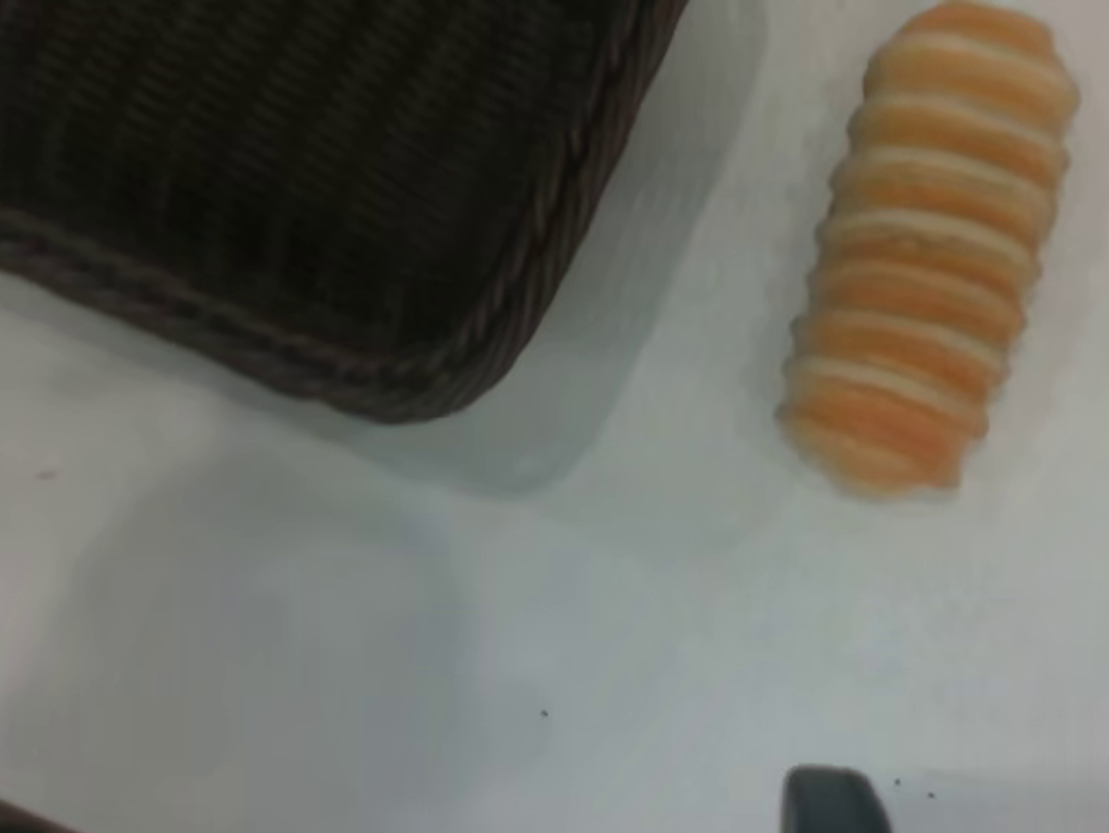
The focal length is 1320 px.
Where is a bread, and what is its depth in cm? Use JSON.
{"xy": [938, 238], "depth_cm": 37.3}
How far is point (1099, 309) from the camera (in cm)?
40.2
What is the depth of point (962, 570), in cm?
39.3
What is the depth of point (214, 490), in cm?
44.4
